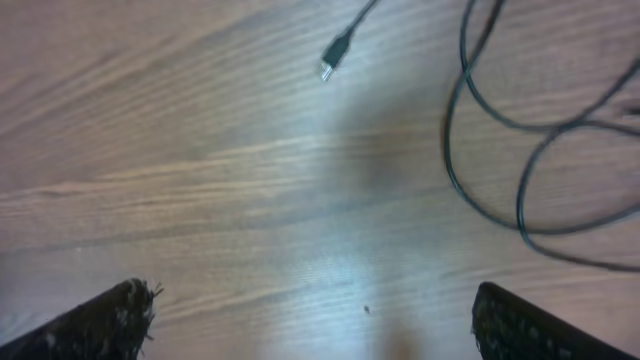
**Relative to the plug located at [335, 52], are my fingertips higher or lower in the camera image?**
lower

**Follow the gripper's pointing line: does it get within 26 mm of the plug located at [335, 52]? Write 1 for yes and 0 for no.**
0

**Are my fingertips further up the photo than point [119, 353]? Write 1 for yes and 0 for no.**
1

